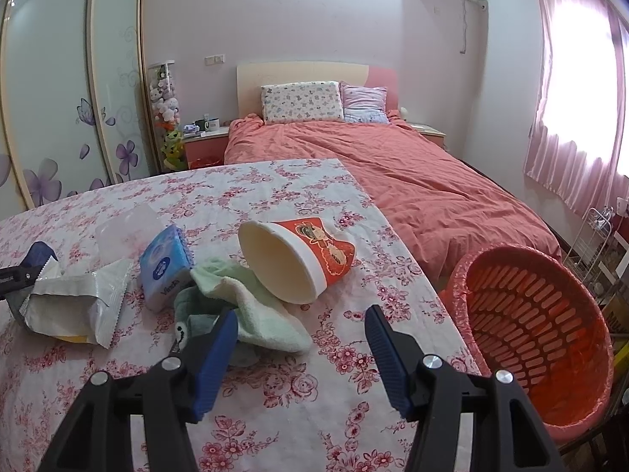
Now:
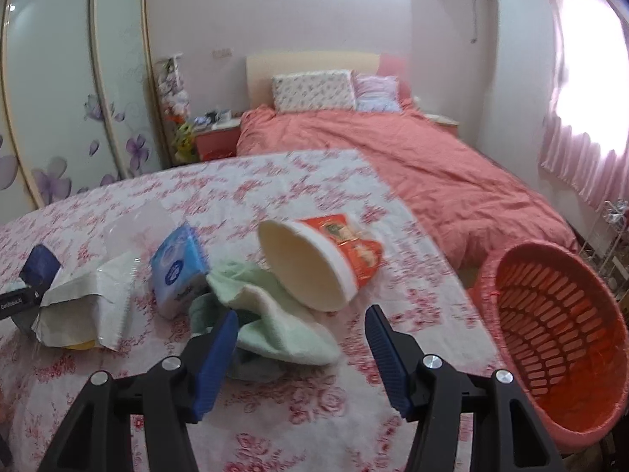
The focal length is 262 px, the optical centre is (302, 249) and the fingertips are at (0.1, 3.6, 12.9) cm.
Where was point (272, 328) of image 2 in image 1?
[247, 316]
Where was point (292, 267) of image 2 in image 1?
[268, 264]
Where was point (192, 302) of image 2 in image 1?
[177, 295]
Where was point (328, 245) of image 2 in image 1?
[300, 244]
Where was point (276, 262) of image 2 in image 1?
[254, 260]
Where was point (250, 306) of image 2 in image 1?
[228, 296]
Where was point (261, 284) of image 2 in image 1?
[240, 278]
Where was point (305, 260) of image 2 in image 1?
[279, 258]
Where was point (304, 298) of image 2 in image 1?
[278, 292]
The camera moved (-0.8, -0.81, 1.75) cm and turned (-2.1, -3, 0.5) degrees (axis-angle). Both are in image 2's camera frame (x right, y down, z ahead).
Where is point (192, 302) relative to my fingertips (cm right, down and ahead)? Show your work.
Same point in image 1: (177, 295)
Lens distortion: too large to triangulate
Depth by eye ≈ 16.7 cm
Right of the camera ≈ -7.6 cm
Down from the camera ≈ 3.6 cm
From the fingertips = (right, down, depth) − fingertips = (-7.6, 3.6, 16.7) − (0.1, 3.6, 12.9) = (-7.7, 0.0, 3.8) cm
Is that point where the fingertips would close? no
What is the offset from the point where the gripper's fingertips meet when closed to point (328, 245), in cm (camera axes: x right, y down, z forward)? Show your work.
Same point in image 1: (300, 244)
Lens distortion: small
With the camera's turn undone = (300, 244) rotated by (2.1, 3, -0.5) degrees = (314, 234)
Shift in x = 314 − 328 = -14 px
Pixels from centre = 314 − 302 = 12 px
Depth = (focal length × move right − pixels from centre × move ahead) ÷ shift = (262 × (-0.8) − 12 × 1.75) ÷ (-14) = (-209.6 − 21) ÷ (-14) = -230.6 ÷ (-14) = 16.5 cm
Right of the camera = (x − centre x) × depth ÷ focal length = (328 − 302) × 16.5 ÷ 262 = 1.6 cm
Down from the camera = (y − centre y) × depth ÷ focal length = (245 − 249) × 16.5 ÷ 262 = -0.3 cm
From the fingertips = (right, down, depth) − fingertips = (1.6, -0.3, 16.5) − (0.1, 3.6, 12.9) = (1.5, -3.9, 3.6) cm
Is that point where the fingertips would close? no
